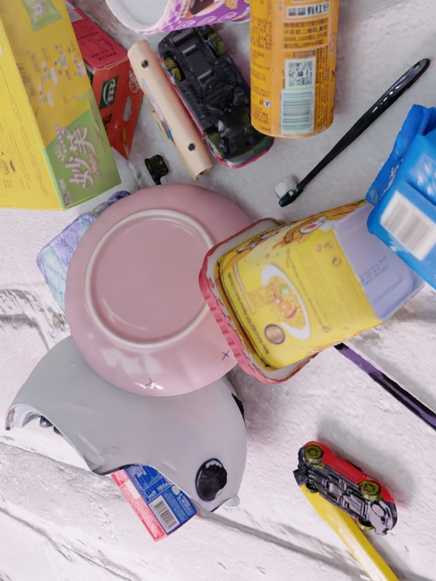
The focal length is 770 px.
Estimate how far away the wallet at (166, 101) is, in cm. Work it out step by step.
Edges: (133, 44), (204, 173)
True size ≈ 12.5 cm
Size in pixels = √((204 − 133)² + (173 − 44)²) = 147 px
Distance = focal length × true size / size in pixels = 770 × 12.5 / 147 = 65.5 cm
